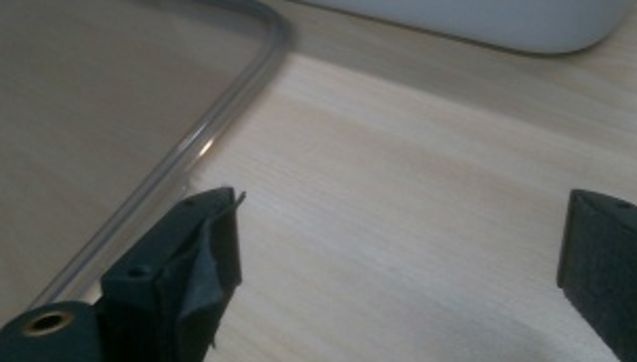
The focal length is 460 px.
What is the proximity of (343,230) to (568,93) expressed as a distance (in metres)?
0.102

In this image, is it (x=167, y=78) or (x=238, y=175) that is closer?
(x=238, y=175)

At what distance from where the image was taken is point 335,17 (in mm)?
227

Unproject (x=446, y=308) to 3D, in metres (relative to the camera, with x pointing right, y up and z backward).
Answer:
(0.040, -0.040, -0.140)

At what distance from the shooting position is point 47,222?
0.202 meters

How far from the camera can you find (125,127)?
8.70 inches

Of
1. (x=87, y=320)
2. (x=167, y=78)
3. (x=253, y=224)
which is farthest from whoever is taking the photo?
(x=167, y=78)

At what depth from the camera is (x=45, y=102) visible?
246 millimetres

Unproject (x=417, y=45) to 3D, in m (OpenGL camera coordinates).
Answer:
(0.045, 0.061, -0.202)

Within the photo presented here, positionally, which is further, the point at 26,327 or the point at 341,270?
the point at 341,270

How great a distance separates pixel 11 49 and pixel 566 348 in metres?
0.319

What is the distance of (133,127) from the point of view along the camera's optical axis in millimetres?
219

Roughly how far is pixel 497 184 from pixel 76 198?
0.567 feet

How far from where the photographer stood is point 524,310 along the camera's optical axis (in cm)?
13.3

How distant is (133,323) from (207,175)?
0.129m

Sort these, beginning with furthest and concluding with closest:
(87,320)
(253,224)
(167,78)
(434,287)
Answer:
(167,78) → (253,224) → (434,287) → (87,320)

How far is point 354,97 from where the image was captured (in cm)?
19.5

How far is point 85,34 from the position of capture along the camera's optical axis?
27.2 centimetres

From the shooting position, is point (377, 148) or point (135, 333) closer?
point (135, 333)

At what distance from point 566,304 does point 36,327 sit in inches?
5.18

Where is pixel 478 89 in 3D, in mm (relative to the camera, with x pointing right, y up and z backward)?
(65, 37, -181)

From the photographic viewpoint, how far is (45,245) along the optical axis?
7.68 inches

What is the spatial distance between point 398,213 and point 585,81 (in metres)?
0.092
